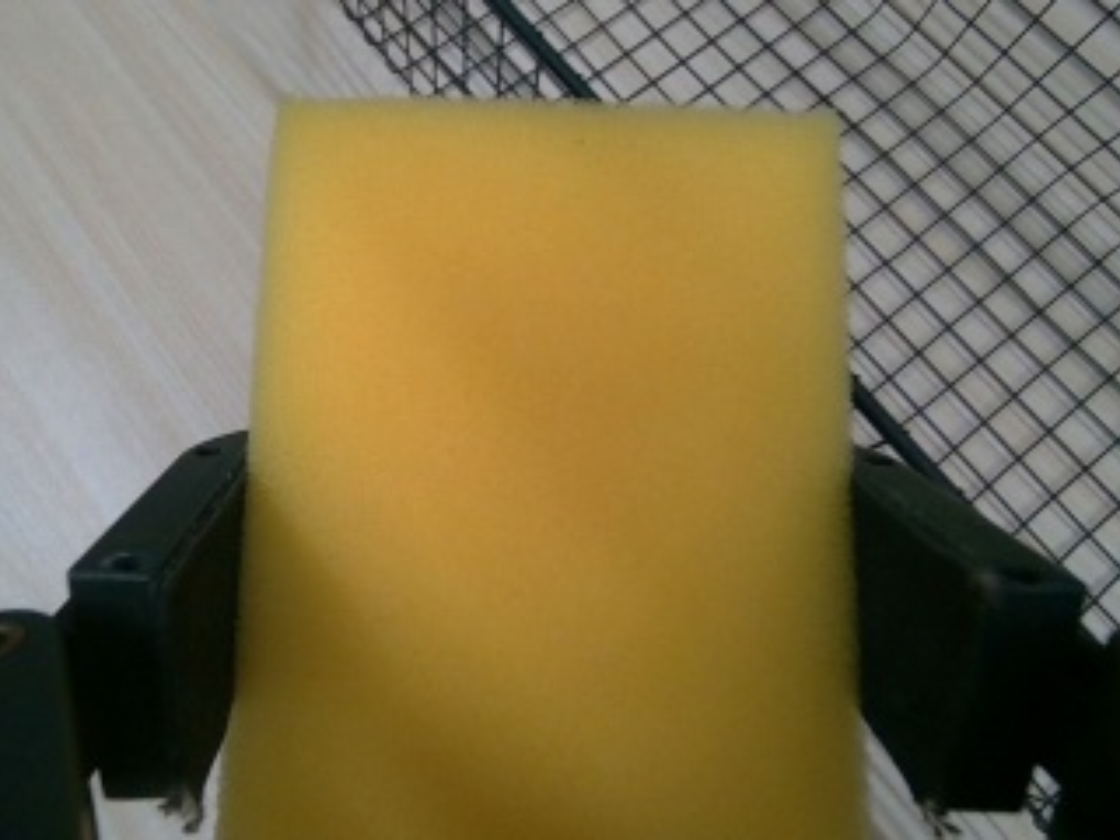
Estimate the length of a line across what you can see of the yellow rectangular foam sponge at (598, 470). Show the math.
Real size ~ 6.5 cm
Opposite edges: (250, 470), (845, 470)
Size in pixels = 845 - 250 = 595 px
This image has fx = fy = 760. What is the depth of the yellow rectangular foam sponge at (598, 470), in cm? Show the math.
Depth = focal length * real size / size in pixels = 760 * 6.5 / 595 = 8.3 cm
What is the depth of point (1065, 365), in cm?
21.8
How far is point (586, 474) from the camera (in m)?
0.08
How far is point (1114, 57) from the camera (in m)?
0.24
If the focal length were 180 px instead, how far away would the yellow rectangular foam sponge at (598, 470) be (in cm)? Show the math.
Depth = focal length * real size / size in pixels = 180 * 6.5 / 595 = 2.0 cm
